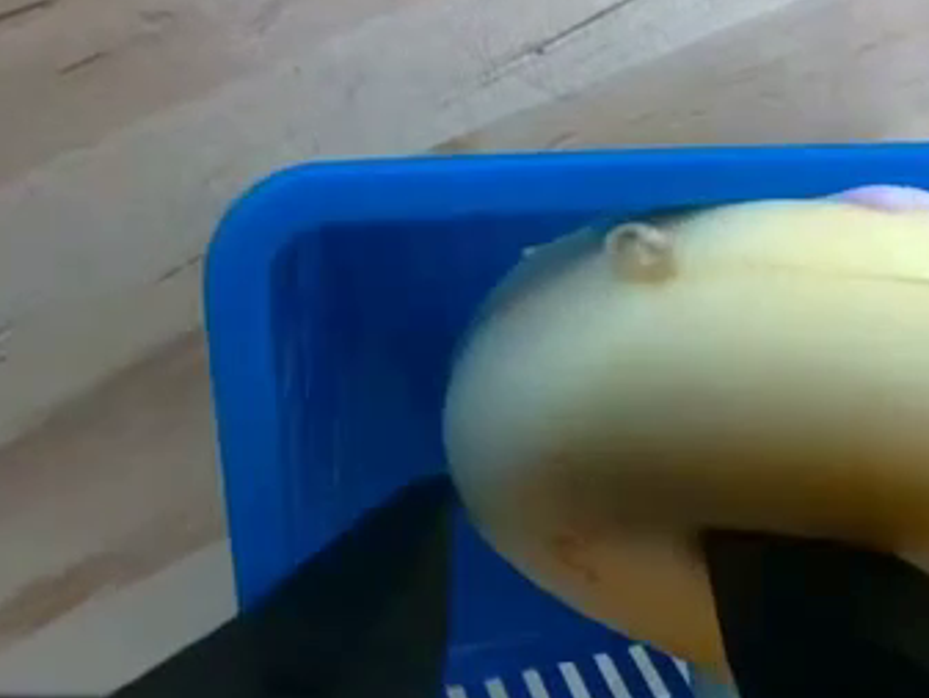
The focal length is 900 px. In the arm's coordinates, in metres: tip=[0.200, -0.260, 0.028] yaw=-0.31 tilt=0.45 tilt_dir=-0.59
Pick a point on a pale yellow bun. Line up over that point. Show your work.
Pale yellow bun: at (872, 379)
Spot straight below the gripper: (586, 506)
Gap right in the image ≈ 0.008 m
Gap up in the image ≈ 0.032 m
Image right, in the arm's axes = (cos(yaw), sin(yaw)) = (cos(-0.31), sin(-0.31)) = (0.952, -0.305)
Image up, in the arm's axes = (-sin(yaw), cos(yaw)) = (0.305, 0.952)
Move = gap right * image right + gap up * image up = 0.008 * (0.952, -0.305) + 0.032 * (0.305, 0.952) = (0.017, 0.028) m
Goal = tip + move = (0.200, -0.260) + (0.017, 0.028) = (0.217, -0.232) m
Distance to move = sqrt(0.017^2 + 0.028^2) = 0.033 m
Lined up before the move (within 0.02 m)? 0.033 >= 0.02, so no
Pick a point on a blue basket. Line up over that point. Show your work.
Blue basket: at (365, 249)
Spot straight below the gripper: (586, 506)
Gap right in the image ≈ -0.016 m
Gap up in the image ≈ 0.024 m
Image right, in the arm's axes = (cos(yaw), sin(yaw)) = (cos(-0.31), sin(-0.31)) = (0.952, -0.305)
Image up, in the arm's axes = (-sin(yaw), cos(yaw)) = (0.305, 0.952)
Move = gap right * image right + gap up * image up = -0.016 * (0.952, -0.305) + 0.024 * (0.305, 0.952) = (-0.008, 0.028) m
Goal = tip + move = (0.200, -0.260) + (-0.008, 0.028) = (0.192, -0.232) m
Distance to move = sqrt((-0.008)^2 + 0.028^2) = 0.029 m
Lined up before the move (within 0.02 m)? 0.029 >= 0.02, so no
